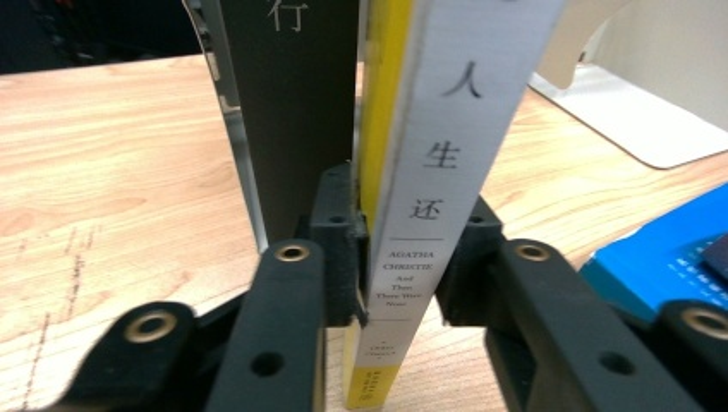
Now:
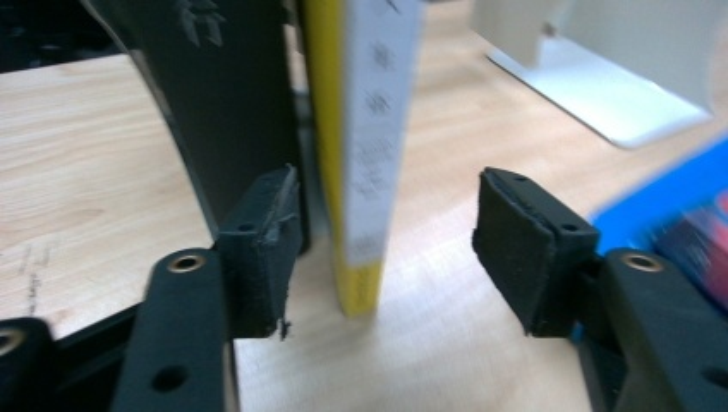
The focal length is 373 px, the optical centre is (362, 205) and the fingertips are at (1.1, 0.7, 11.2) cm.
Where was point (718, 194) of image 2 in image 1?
out of view
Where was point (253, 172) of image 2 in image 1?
[311, 168]
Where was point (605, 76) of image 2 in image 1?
[635, 101]
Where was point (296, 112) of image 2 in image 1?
[354, 113]
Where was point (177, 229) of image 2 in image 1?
[216, 221]
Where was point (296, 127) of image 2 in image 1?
[353, 128]
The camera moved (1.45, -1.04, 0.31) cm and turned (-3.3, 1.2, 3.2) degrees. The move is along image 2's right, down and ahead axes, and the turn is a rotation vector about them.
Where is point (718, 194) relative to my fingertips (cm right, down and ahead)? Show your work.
Same point in image 1: out of view, so can't triangulate
Depth ≈ 13.2 cm
Right of the camera = (x − centre x) × depth ÷ focal length = (718 − 362) × 13.2 ÷ 373 = 12.6 cm
Down from the camera = (y − centre y) × depth ÷ focal length = (194 − 205) × 13.2 ÷ 373 = -0.4 cm
From the fingertips = (right, down, depth) − fingertips = (12.6, -0.4, 13.2) − (1.1, 0.7, 11.2) = (11.5, -1.1, 2.0) cm
Between the fingers? no
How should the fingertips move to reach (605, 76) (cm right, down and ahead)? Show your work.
Same point in image 1: (635, 101)
Lens distortion: small, but there's too little parallax to triangulate reliably
Depth ≈ 28.4 cm
Right of the camera ≈ 18.7 cm
Down from the camera ≈ -9.9 cm
From the fingertips = (right, down, depth) − fingertips = (18.7, -9.9, 28.4) − (1.1, 0.7, 11.2) = (17.6, -10.6, 17.2) cm
Between the fingers? no
